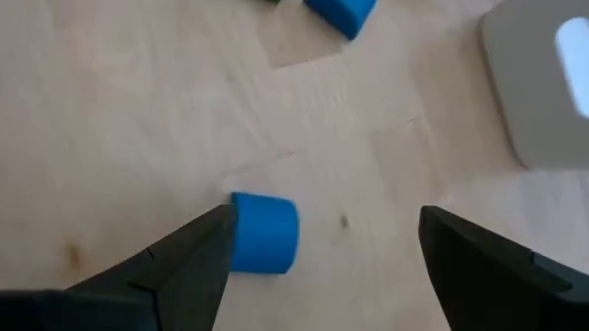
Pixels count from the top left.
How much distance separates the camera from the small blue cylinder seen at <266, 233>?

158 mm

Which is farther from the spot the photo was taken from, the point at <167, 31> or the point at <563, 129>?

the point at <563, 129>

Could you estimate how far the point at <24, 61> is from the camera?

147 mm

Camera-to-point at <324, 329> range?

187 mm

